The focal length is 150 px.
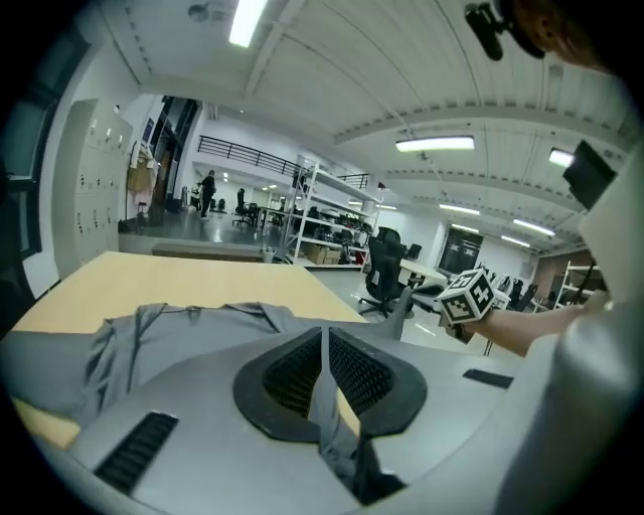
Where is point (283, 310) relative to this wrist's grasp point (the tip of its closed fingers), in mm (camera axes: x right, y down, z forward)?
(-120, 92, 271)

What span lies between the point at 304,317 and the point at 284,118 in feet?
10.611

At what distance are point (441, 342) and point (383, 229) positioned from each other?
167.9cm

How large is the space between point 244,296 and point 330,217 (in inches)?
104.94

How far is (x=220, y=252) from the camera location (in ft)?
7.037

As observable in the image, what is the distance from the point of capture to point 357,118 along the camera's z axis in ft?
6.483

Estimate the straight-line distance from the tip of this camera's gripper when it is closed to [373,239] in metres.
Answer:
1.641

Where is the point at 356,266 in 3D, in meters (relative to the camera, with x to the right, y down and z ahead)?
(0.748, 0.251, 3.616)

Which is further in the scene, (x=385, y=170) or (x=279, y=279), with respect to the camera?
(x=385, y=170)

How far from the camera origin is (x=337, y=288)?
2.516 metres

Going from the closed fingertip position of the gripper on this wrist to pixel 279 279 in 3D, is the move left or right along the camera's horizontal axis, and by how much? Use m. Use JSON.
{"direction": "left", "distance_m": 0.209}

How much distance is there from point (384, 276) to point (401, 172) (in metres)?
3.384

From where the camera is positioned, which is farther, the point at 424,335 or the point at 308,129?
the point at 308,129

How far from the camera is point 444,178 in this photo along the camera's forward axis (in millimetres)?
2716

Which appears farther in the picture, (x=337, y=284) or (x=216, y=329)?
(x=337, y=284)

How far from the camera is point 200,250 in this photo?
196.6cm

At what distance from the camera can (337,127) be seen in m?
2.375

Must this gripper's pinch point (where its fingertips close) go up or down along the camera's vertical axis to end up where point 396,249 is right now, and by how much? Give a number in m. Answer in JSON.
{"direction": "up", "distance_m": 0.109}

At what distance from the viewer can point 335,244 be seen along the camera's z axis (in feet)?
9.879

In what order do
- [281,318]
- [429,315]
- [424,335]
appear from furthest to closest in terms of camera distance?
[429,315]
[424,335]
[281,318]

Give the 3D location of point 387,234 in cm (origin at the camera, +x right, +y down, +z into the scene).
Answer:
(63.5, -21.4, 148.1)

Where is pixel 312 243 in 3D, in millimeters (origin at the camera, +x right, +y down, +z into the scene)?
(-266, -236, 3013)

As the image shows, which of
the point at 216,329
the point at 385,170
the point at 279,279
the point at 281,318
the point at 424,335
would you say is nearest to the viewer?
the point at 216,329

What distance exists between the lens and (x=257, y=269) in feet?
2.208

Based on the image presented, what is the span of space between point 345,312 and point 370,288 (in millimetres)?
1346

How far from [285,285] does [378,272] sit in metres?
1.310

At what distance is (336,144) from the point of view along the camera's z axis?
2.738 meters
